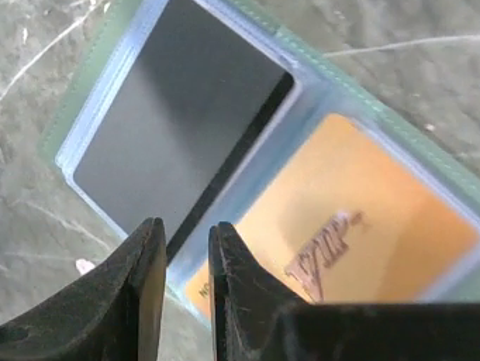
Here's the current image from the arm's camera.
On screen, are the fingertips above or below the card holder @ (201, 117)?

Below

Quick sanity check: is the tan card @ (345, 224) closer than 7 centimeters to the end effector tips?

Yep

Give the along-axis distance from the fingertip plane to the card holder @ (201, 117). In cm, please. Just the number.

5.9

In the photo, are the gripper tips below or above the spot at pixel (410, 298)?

Above

